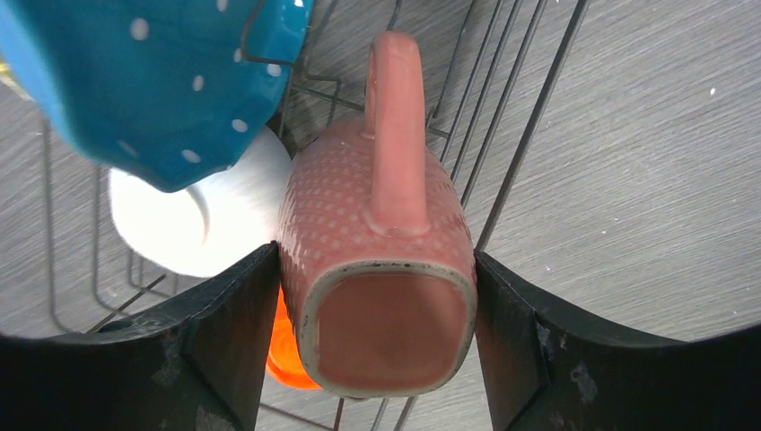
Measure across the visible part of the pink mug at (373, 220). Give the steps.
Real size: about 6.0 cm
Opposite edges: (280, 245), (458, 198)
Size in the image = sqrt((458 - 280)^2 + (245 - 198)^2) = 184 px
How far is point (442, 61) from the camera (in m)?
0.247
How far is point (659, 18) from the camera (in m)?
0.223
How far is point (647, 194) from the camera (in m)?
0.255
